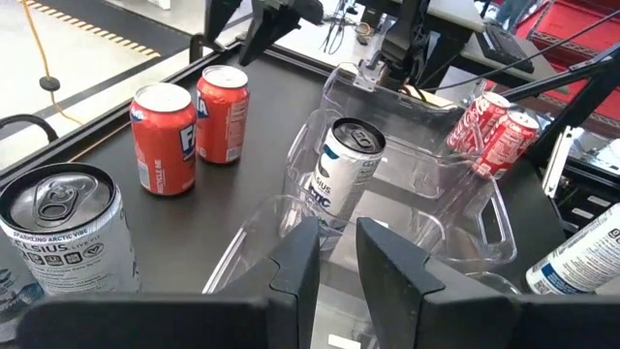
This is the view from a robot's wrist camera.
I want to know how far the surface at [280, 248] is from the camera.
7.9cm.
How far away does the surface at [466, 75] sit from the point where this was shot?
111.8cm.
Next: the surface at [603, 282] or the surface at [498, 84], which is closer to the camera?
The surface at [603, 282].
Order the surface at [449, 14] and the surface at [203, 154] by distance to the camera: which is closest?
The surface at [203, 154].
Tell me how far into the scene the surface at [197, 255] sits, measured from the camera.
34.4cm.
